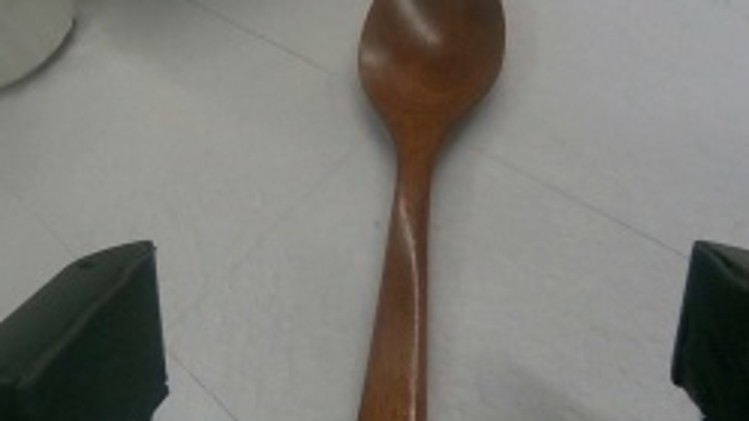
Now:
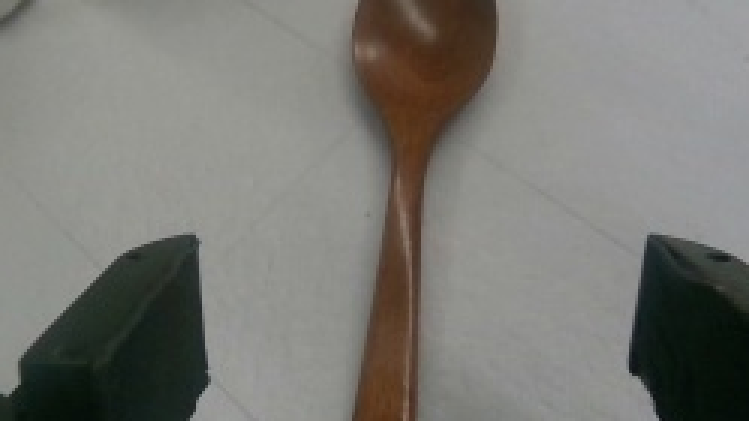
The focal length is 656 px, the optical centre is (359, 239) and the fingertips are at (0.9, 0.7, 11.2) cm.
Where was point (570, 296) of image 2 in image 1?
[595, 294]
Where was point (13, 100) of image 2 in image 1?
[39, 141]
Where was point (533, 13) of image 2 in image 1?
[545, 21]
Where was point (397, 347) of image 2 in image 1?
[402, 352]
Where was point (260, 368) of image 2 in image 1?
[262, 384]
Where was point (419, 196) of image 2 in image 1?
[425, 199]
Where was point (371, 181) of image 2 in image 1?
[379, 191]
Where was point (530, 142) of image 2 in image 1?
[546, 143]
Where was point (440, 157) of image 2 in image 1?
[449, 162]
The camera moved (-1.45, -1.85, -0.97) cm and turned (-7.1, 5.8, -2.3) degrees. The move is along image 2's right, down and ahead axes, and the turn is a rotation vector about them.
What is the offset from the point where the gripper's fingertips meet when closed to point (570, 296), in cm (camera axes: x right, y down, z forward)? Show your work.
Match in image 1: (595, 294)
Lens distortion: small
Corrected for the turn = (595, 294) rotated by (7.1, -5.8, 2.3) degrees = (521, 220)
Parallax in y = 220 - 296 = -76 px
Pixels from centre = 220 - 239 = -19 px
Depth = (focal length * move down - pixels from centre * move ahead) / parallax = (656 * (-1.85) - (-19) * (-0.97)) / (-76) = (-1213.6 - 18.43) / (-76) = -1232.03 / (-76) = 16.2 cm
Right of the camera = (x - centre x) * depth / focal length = (570 - 359) * 16.2 / 656 = 5.2 cm
Down from the camera = (y - centre y) * depth / focal length = (296 - 239) * 16.2 / 656 = 1.4 cm
From the fingertips = (right, down, depth) - fingertips = (5.2, 1.4, 16.2) - (0.9, 0.7, 11.2) = (4.3, 0.7, 5.0) cm
Is that point where the fingertips would close? no
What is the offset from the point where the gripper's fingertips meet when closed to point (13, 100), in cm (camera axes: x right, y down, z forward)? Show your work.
Match in image 1: (39, 141)
Lens distortion: small
Corrected for the turn = (39, 141) rotated by (7.1, -5.8, 2.3) degrees = (-52, 32)
Parallax in y = 32 - 100 = -68 px
Pixels from centre = 32 - 239 = -207 px
Depth = (focal length * move down - pixels from centre * move ahead) / parallax = (656 * (-1.85) - (-207) * (-0.97)) / (-68) = (-1213.6 - 200.79) / (-68) = -1414.39 / (-68) = 20.8 cm
Right of the camera = (x - centre x) * depth / focal length = (13 - 359) * 20.8 / 656 = -11.0 cm
Down from the camera = (y - centre y) * depth / focal length = (100 - 239) * 20.8 / 656 = -4.4 cm
From the fingertips = (right, down, depth) - fingertips = (-11.0, -4.4, 20.8) - (0.9, 0.7, 11.2) = (-11.9, -5.1, 9.6) cm
Is that point where the fingertips would close? no
